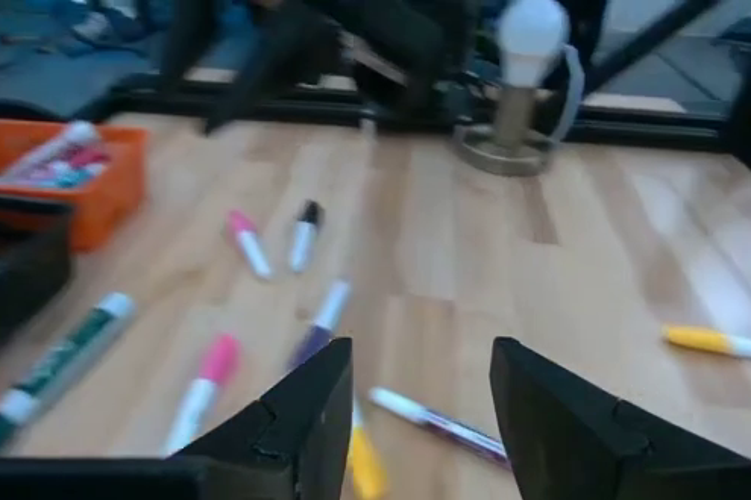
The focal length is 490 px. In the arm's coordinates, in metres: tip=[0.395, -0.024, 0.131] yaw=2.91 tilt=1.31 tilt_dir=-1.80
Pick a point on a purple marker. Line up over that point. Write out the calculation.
Purple marker: at (436, 423)
Spot straight below the gripper: below the picture
Offset right in the picture ≈ 0.016 m
Offset up in the picture ≈ 0.085 m
Picture right, in the arm's axes = (cos(yaw), sin(yaw)) = (cos(2.91), sin(2.91)) = (-0.973, 0.230)
Picture up, in the arm's axes = (-sin(yaw), cos(yaw)) = (-0.230, -0.973)
Move = offset right × picture right + offset up × picture up = 0.016 × (-0.973, 0.230) + 0.085 × (-0.230, -0.973) = (-0.035, -0.079) m
Target = tip + move = (0.395, -0.024) + (-0.035, -0.079) = (0.360, -0.103) m
Length of the move = √((-0.035)² + (-0.079)²) = 0.086 m
Lined up already (within 0.02 m)? 0.086 ≥ 0.02, so no
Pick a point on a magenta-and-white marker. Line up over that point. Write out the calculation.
Magenta-and-white marker: at (241, 226)
Spot straight below the gripper: below the picture
Offset right in the picture ≈ -0.123 m
Offset up in the picture ≈ 0.262 m
Picture right, in the arm's axes = (cos(yaw), sin(yaw)) = (cos(2.91), sin(2.91)) = (-0.973, 0.230)
Picture up, in the arm's axes = (-sin(yaw), cos(yaw)) = (-0.230, -0.973)
Move = offset right × picture right + offset up × picture up = -0.123 × (-0.973, 0.230) + 0.262 × (-0.230, -0.973) = (0.059, -0.283) m
Target = tip + move = (0.395, -0.024) + (0.059, -0.283) = (0.454, -0.307) m
Length of the move = √(0.059² + (-0.283)²) = 0.289 m
Lined up already (within 0.02 m)? 0.289 ≥ 0.02, so no
